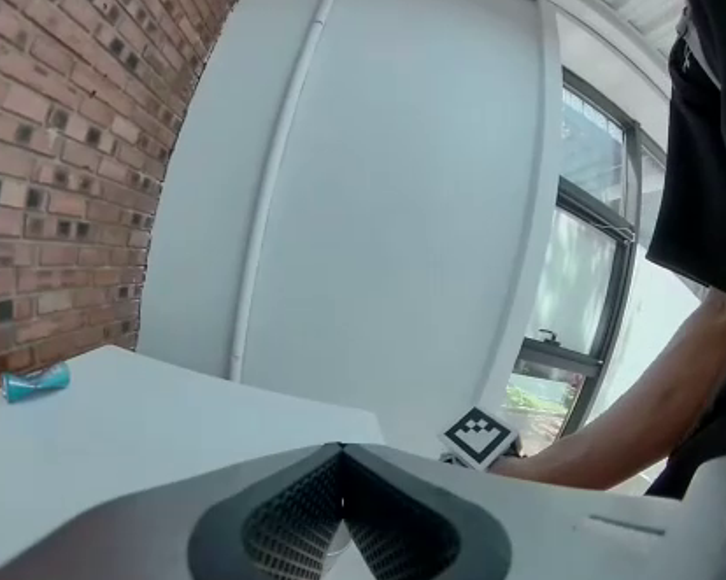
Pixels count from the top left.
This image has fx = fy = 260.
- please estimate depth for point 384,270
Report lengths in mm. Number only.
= 867
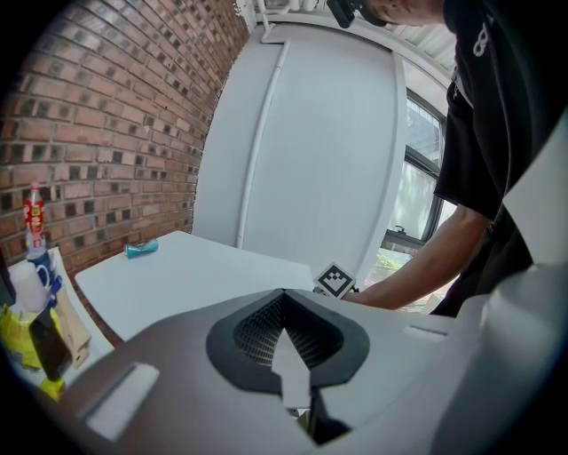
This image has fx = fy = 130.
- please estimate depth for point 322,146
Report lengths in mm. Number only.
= 761
